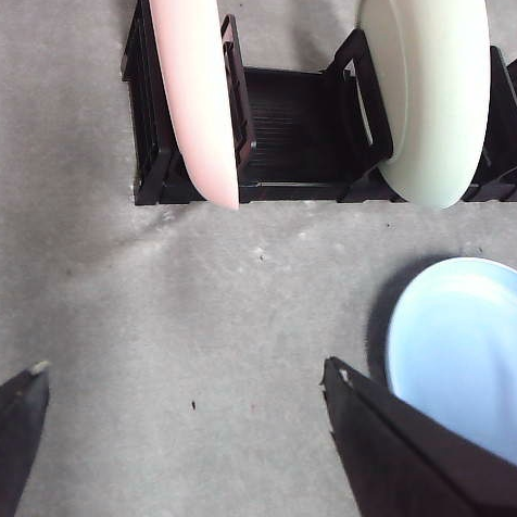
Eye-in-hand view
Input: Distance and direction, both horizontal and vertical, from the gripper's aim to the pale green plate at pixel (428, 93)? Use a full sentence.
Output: Getting the TCP in line with the pale green plate at pixel (428, 93) takes 13.4 cm to the right and 5.9 cm up.
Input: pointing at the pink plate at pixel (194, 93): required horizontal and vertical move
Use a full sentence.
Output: In the wrist camera view, aligning the jaws with the pink plate at pixel (194, 93) takes a move of 0.2 cm to the right and 6.2 cm up.
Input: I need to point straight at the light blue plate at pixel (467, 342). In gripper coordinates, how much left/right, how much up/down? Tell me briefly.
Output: Shift 22.5 cm to the right and 13.3 cm down.
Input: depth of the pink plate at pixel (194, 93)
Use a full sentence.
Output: In this image, the depth of the pink plate at pixel (194, 93) is roughly 23.0 cm.
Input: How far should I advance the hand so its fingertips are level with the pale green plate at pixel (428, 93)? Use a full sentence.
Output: The forward offset of the pale green plate at pixel (428, 93) from the gripper's fingertips along the approach axis is 18.6 cm.
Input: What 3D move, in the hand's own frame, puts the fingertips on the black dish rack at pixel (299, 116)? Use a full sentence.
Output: You'd move 9.4 cm to the right, 3.6 cm up and 33.3 cm forward.
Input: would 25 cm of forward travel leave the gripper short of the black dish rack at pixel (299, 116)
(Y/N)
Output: Y
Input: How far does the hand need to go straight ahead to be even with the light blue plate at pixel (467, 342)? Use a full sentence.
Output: The forward offset of the light blue plate at pixel (467, 342) from the gripper's fingertips along the approach axis is 24.5 cm.
